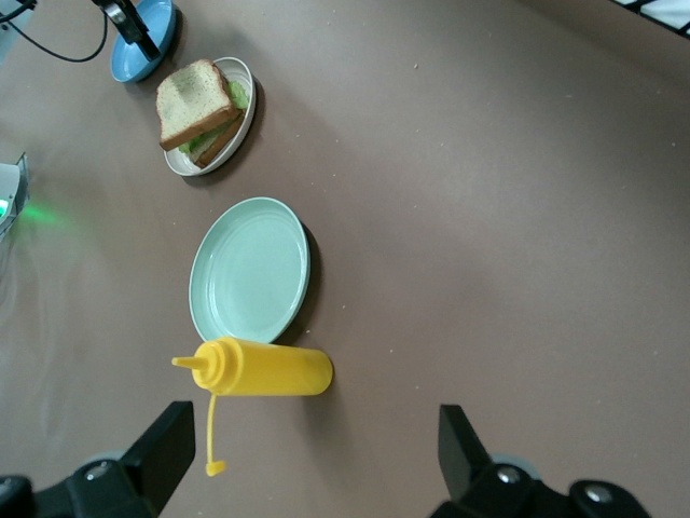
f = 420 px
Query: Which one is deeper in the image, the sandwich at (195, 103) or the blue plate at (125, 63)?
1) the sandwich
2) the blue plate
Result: 2)
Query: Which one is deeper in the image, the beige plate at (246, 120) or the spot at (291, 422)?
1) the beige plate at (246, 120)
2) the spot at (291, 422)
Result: 1)
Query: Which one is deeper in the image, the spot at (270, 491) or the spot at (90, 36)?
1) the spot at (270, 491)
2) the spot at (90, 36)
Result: 2)
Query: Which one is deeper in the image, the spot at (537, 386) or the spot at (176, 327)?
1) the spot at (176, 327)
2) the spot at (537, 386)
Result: 1)
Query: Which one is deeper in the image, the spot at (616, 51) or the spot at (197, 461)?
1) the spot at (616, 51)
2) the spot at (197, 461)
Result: 2)
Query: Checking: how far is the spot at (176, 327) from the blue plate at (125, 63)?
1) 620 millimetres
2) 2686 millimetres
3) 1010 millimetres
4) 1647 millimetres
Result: 1)
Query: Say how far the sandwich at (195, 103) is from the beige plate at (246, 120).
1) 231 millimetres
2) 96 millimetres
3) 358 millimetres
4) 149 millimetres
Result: 2)
